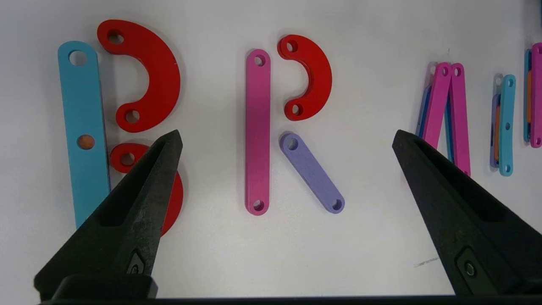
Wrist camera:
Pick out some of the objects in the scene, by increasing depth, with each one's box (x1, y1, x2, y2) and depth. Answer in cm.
- light blue bar: [58, 41, 110, 228]; 16.6 cm
- red curved piece: [97, 19, 181, 133]; 18.0 cm
- red curved piece: [111, 143, 183, 236]; 19.4 cm
- magenta bar: [245, 49, 271, 216]; 21.1 cm
- red curved piece: [277, 35, 332, 121]; 22.3 cm
- magenta bar: [423, 62, 451, 149]; 27.5 cm
- magenta bar: [450, 63, 471, 176]; 28.6 cm
- light blue bar: [445, 94, 455, 164]; 29.4 cm
- light blue bar: [498, 75, 516, 176]; 31.8 cm
- light blue bar: [523, 49, 532, 144]; 33.8 cm
- magenta bar: [530, 43, 542, 148]; 33.8 cm

